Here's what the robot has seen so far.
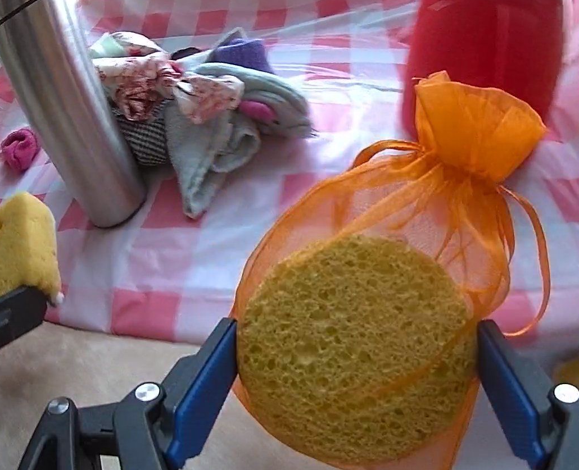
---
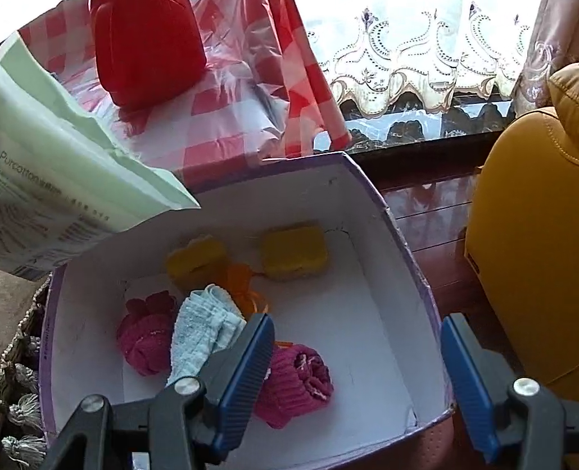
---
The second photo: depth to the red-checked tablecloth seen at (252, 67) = 348 mm
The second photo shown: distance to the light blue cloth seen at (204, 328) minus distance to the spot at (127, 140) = -77 mm
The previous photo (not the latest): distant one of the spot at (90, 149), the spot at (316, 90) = the spot at (316, 90)
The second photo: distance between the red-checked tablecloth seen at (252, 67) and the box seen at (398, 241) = 249 mm
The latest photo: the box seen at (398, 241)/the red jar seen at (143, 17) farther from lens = the red jar
